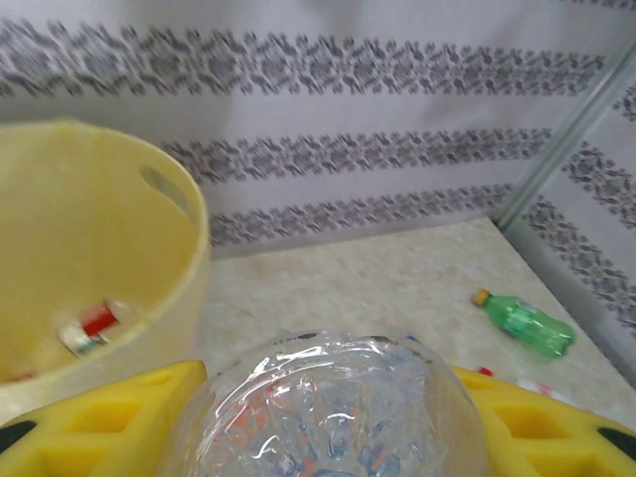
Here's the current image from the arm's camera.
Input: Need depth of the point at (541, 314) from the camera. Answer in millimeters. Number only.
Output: 642
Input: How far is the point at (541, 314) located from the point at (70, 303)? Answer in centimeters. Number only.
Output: 71.0
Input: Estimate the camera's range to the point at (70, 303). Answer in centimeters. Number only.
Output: 50.6
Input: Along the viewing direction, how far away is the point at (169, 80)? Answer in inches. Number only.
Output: 16.6
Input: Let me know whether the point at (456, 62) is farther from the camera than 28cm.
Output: yes
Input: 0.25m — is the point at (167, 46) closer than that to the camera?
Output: no
